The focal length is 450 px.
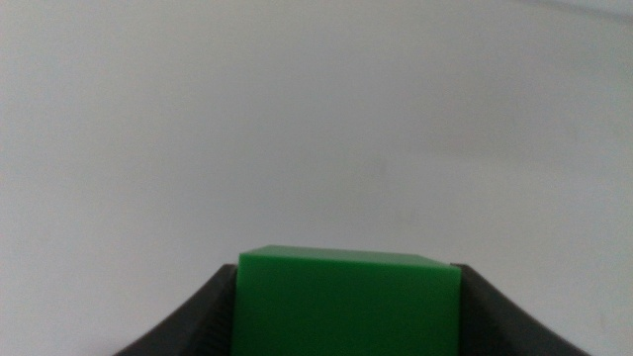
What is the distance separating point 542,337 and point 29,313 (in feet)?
0.946

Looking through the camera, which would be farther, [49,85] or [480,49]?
[480,49]

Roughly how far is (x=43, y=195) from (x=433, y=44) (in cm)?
27.4

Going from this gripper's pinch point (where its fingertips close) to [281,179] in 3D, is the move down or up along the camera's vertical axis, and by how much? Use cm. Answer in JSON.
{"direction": "up", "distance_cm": 3.0}

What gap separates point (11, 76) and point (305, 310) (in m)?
0.283

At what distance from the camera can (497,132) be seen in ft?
1.000

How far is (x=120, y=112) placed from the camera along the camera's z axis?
0.948 ft

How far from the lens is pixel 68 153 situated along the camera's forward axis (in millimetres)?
283

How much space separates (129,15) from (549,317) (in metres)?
0.336

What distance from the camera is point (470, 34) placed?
31.6 cm

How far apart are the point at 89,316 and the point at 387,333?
0.231m

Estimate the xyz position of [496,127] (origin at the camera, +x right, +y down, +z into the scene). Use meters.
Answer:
(0.122, -0.034, 0.305)

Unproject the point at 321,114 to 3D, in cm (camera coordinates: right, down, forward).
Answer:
(0.3, -4.2, 29.6)

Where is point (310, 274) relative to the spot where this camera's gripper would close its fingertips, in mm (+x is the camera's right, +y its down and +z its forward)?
(-8, -8, -12)

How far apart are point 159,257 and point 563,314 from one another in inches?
10.11

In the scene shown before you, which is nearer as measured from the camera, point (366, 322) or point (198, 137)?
point (366, 322)

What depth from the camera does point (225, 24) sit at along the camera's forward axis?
0.988ft

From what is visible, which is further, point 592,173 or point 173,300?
point 592,173

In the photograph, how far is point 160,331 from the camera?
81 millimetres

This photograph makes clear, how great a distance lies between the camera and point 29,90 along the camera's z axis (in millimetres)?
287

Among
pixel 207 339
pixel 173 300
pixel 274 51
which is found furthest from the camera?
pixel 274 51

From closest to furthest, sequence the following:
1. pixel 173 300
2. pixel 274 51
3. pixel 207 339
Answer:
pixel 207 339 → pixel 173 300 → pixel 274 51

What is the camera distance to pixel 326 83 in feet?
0.980

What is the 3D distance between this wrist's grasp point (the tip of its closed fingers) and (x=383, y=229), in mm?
177

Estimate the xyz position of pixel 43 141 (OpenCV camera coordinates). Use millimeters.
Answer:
(-172, -22, 283)

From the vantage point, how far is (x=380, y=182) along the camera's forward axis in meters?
0.296

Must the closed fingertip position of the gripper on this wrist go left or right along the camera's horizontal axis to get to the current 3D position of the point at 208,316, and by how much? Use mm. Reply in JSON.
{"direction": "left", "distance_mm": 28}
